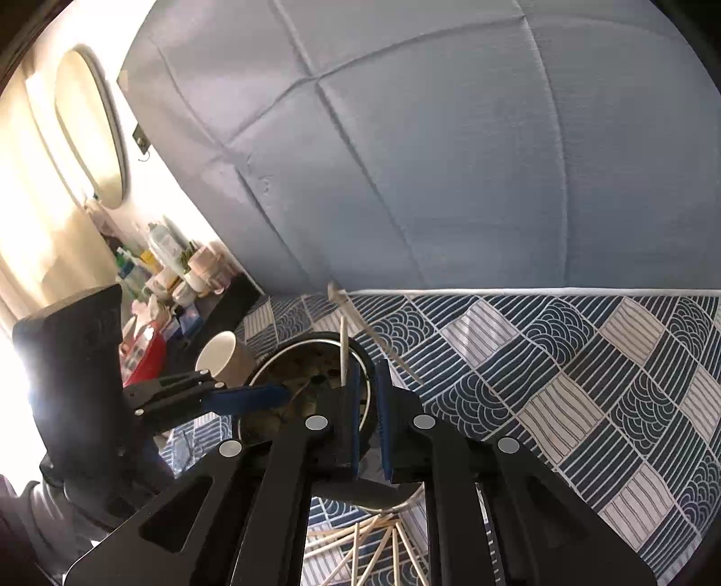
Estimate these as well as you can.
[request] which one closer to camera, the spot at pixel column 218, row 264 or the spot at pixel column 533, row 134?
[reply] spot at pixel column 533, row 134
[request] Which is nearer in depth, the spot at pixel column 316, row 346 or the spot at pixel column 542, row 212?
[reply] spot at pixel column 316, row 346
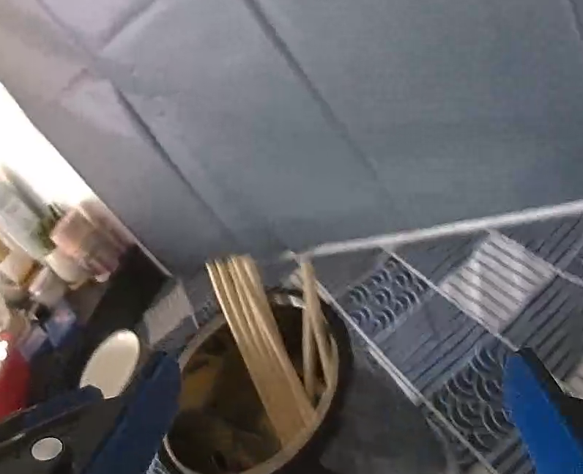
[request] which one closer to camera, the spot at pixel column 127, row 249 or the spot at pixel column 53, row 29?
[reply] spot at pixel column 53, row 29
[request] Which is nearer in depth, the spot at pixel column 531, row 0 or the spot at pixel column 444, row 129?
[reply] spot at pixel column 531, row 0
